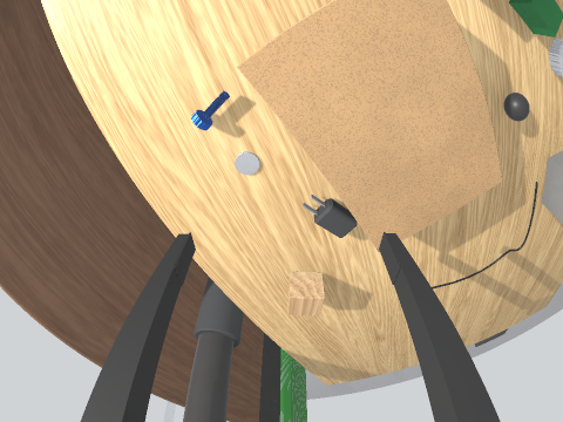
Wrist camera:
Q: What margin of depth does the charger at <332, 217> have over the box at <384, 109>?
A: About 0.110m
Q: I want the one farther from the camera, the coin at <246, 163> or the bolt at <204, 117>.
A: The coin
Q: Looking at this photo, what's the depth of the cube at <305, 293>?
A: About 0.303m
Q: How far would I have to move to get from the coin at <246, 163> to the box at <384, 109> in a straight line?
A: About 0.138m
Q: Can you estimate how far the charger at <332, 217> is from the cube at <305, 293>?
A: About 0.110m
Q: Next, the distance between the bolt at <204, 117> and the ball at <516, 107>.
A: About 0.297m
Q: Tell me which of the point at <488, 303> and the point at <259, 124> is more distant from the lens.
A: The point at <488, 303>
